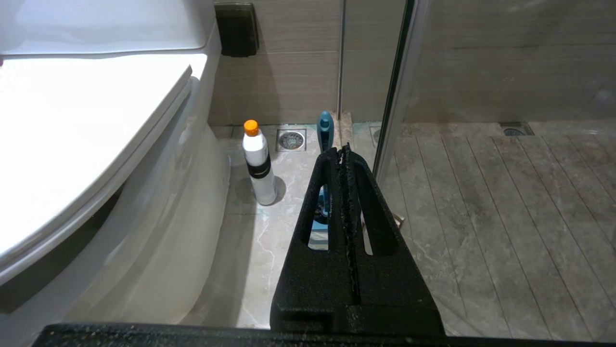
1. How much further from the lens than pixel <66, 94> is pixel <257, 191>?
0.272 m
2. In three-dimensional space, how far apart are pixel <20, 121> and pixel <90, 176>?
0.199 m
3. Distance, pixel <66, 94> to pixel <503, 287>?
0.909 m
